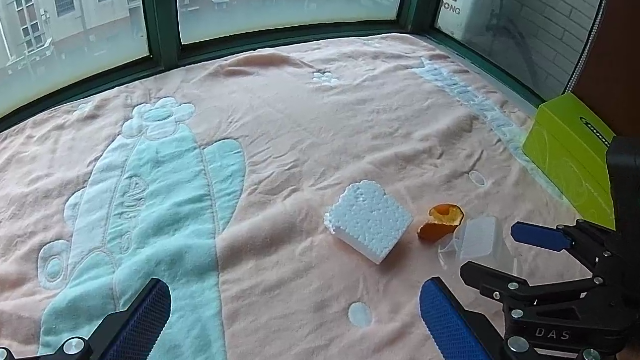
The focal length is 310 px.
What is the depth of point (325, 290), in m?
0.23
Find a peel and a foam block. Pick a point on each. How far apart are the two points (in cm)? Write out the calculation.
Peel: at (441, 222), depth ≈ 23.9 cm
Foam block: at (368, 222), depth ≈ 24.8 cm
Offset in the image plane ≈ 6.3 cm
Depth offset = 24.8 - 23.9 = 0.9 cm
Total distance = √(offset in the image plane² + depth offset²) = √(6.3² + 0.9²) = 6.4 cm
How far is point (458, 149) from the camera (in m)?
0.36
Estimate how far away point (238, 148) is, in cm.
33.7
